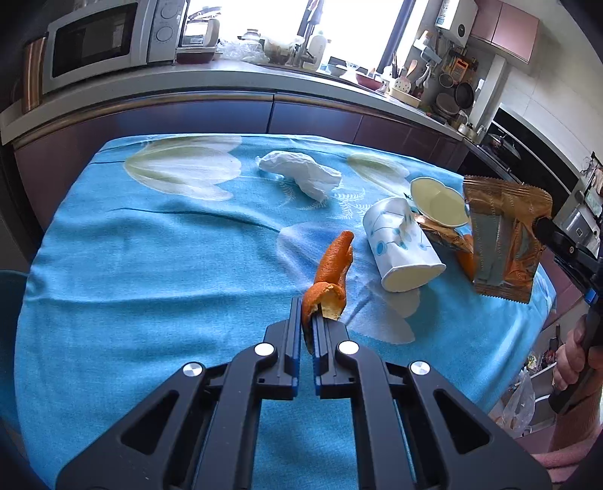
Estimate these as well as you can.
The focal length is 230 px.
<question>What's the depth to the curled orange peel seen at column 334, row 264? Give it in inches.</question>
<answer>5.9 inches</answer>
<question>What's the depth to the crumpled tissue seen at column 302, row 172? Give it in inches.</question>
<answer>9.9 inches</answer>
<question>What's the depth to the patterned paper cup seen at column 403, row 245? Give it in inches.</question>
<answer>7.1 inches</answer>
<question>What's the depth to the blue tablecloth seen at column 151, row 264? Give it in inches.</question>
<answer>5.8 inches</answer>
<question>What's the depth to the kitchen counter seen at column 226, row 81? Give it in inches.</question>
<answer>16.2 inches</answer>
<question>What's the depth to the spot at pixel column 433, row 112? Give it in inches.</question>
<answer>60.0 inches</answer>
